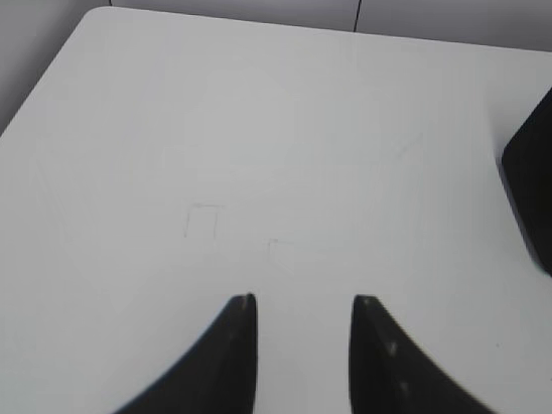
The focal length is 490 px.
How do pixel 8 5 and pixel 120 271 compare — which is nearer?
pixel 120 271

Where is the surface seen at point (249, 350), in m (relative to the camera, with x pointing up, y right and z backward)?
(-0.029, -0.005, -0.100)

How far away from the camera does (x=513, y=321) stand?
1.233ft

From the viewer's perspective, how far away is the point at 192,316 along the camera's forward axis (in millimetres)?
375

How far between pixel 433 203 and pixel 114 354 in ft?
0.981

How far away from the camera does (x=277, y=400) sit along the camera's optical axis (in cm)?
33.4

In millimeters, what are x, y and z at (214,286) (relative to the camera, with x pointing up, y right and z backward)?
(-63, -49, -393)

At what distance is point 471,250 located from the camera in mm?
421

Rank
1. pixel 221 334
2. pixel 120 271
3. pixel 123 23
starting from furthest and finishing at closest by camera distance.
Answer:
pixel 123 23 > pixel 120 271 > pixel 221 334

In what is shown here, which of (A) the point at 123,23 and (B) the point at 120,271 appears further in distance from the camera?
(A) the point at 123,23

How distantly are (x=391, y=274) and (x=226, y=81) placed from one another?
31.4 centimetres

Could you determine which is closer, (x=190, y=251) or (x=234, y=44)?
(x=190, y=251)

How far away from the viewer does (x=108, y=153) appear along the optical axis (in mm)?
493

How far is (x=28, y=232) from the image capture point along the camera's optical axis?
1.397 ft

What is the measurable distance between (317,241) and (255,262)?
0.189 feet

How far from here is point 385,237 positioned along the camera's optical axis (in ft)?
1.410

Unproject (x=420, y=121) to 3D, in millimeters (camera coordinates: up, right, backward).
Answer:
(95, 161, -543)

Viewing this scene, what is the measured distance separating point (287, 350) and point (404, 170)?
0.225 m

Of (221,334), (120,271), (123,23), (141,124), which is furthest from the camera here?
(123,23)

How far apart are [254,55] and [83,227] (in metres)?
0.314

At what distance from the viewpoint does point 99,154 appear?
0.491 metres

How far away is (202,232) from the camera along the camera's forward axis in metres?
0.430

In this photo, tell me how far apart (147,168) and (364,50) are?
0.333 meters
